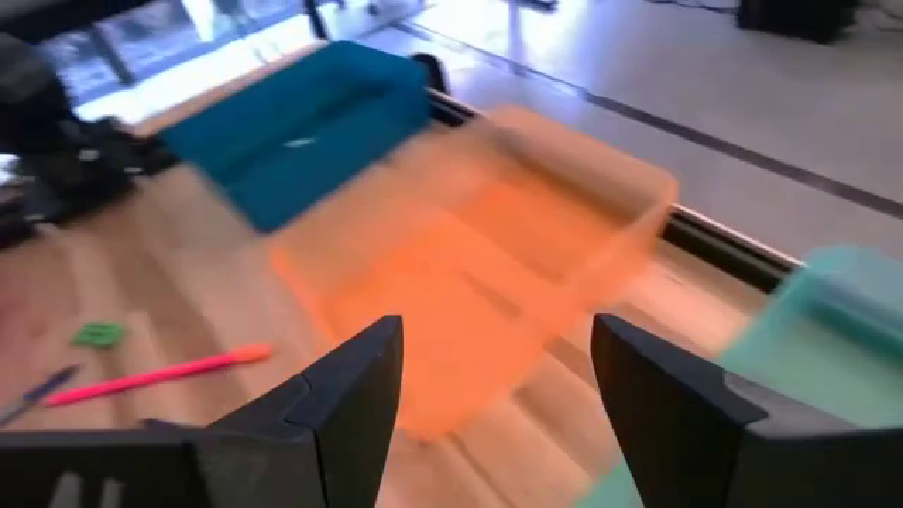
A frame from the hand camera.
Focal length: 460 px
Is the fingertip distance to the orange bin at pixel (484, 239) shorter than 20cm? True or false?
False.
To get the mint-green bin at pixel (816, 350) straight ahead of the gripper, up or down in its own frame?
Down.
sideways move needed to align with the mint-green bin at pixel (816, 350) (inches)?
Right 8.5in.
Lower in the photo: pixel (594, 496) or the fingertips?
Pixel (594, 496).
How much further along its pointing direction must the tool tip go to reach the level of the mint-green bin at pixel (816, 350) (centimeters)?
Around 15.3cm.
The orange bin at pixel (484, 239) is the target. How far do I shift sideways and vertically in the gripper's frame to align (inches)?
Right 0.4in, down 2.9in.
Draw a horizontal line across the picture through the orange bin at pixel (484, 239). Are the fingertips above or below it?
Below.
